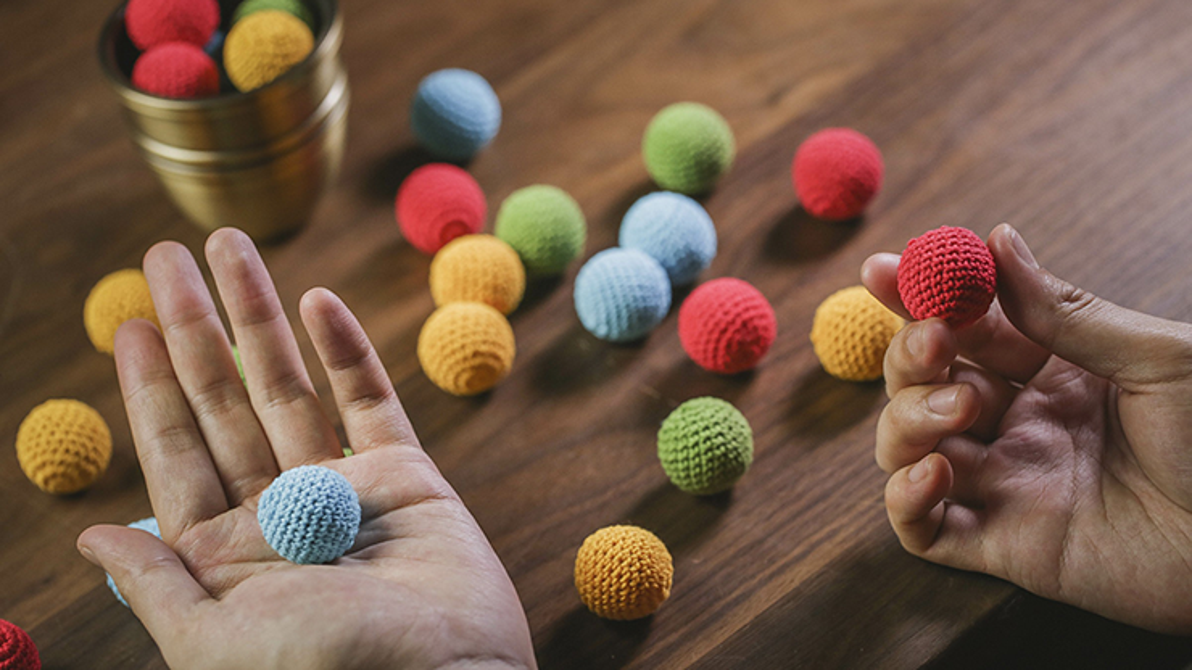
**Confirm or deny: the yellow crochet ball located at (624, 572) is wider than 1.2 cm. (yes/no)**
yes

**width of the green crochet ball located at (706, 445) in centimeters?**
roughly 2.9 cm

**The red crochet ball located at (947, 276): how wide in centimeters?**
roughly 2.6 cm

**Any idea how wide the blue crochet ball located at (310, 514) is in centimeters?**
roughly 2.7 cm

